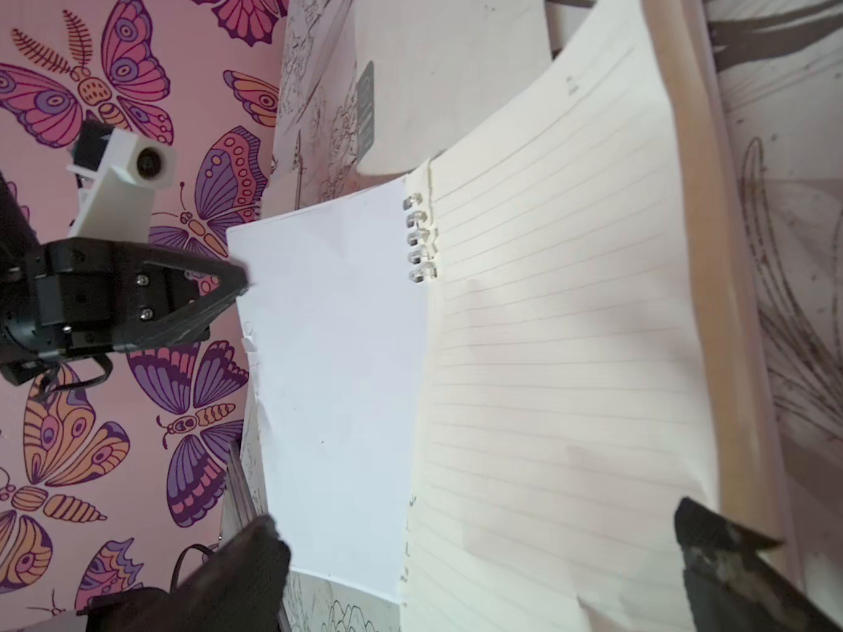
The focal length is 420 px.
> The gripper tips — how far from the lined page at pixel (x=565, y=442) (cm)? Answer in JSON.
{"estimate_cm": 5.5}
